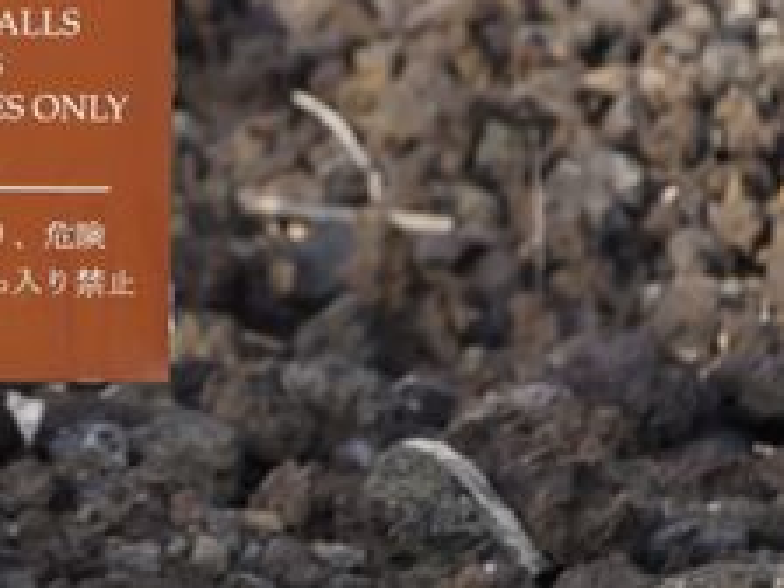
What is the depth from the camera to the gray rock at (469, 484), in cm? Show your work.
Edges: (410, 436), (549, 565)
Physical span across the line of sight ≈ 28.1 cm
Span in pixels = √((549 − 410)² + (565 − 436)²) = 190 px
Focal length ≈ 4260 px
Distance from the camera = focal length × physical span ÷ span in pixels = 4260 × 28.1 ÷ 190 = 630.0 cm
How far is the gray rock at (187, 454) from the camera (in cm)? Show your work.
Edges: (133, 434), (242, 469)
Physical span across the line of sight ≈ 17.7 cm
Span in pixels = √((242 − 133)² + (469 − 434)²) = 114 px
Distance from the camera = focal length × physical span ÷ span in pixels = 4260 × 17.7 ÷ 114 = 661.4 cm
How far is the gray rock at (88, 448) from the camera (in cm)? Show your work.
Edges: (46, 442), (130, 448)
Physical span across the line of sight ≈ 13.0 cm
Span in pixels = √((130 − 46)² + (448 − 442)²) = 84 px
Distance from the camera = focal length × physical span ÷ span in pixels = 4260 × 13.0 ÷ 84 = 659.3 cm
